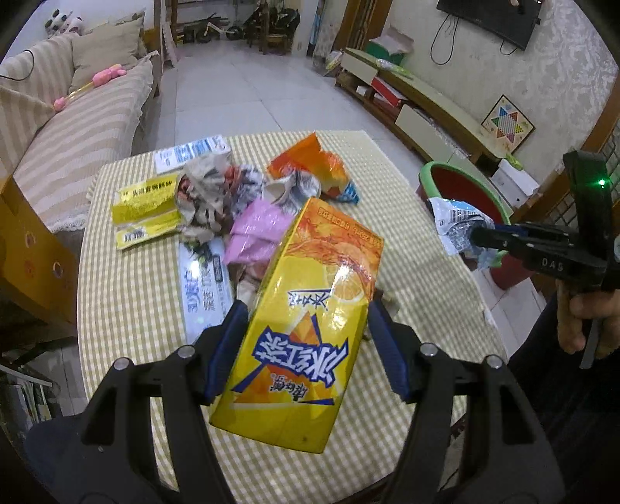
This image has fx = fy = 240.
The checked table located at (131, 310) has a depth from the camera of 197 mm.
The long white-blue box located at (201, 287) and the low cabinet located at (426, 112) sit about 1597 mm from each other.
The low cabinet located at (426, 112) and the orange snack bag located at (313, 167) differ in depth, and the closer of them is the orange snack bag.
The real-world distance between the checked table located at (131, 310) and the pink bag located at (260, 229) is approximately 170 mm.
The segment joining the yellow-orange drink carton located at (310, 321) and the orange snack bag located at (313, 167) has a length of 228 mm.
The distance separating the yellow packet located at (143, 209) and pixel (395, 271) is roughly 322 mm.
